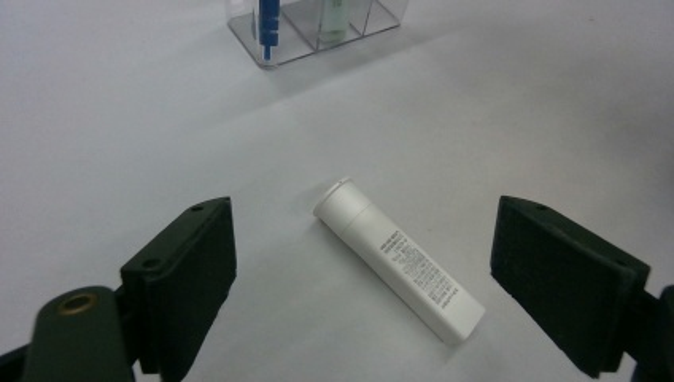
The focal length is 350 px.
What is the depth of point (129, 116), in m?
0.197
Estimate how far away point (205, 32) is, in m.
0.242
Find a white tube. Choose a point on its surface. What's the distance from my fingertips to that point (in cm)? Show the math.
Where the fingertips would meet: at (366, 214), depth ≈ 11.4 cm
White tube: at (420, 282), depth ≈ 15.2 cm
Forward = object depth - fingertip depth = 15.2 - 11.4 = 3.8 cm
Right of the fingertips ≈ 2.7 cm
Down from the fingertips ≈ 3.3 cm
Total distance = √(forward² + right² + down²) = √(3.8² + 2.7² + 3.3²) = 5.7 cm
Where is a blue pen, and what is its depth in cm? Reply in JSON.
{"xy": [271, 26], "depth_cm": 20.6}
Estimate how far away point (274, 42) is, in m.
0.217
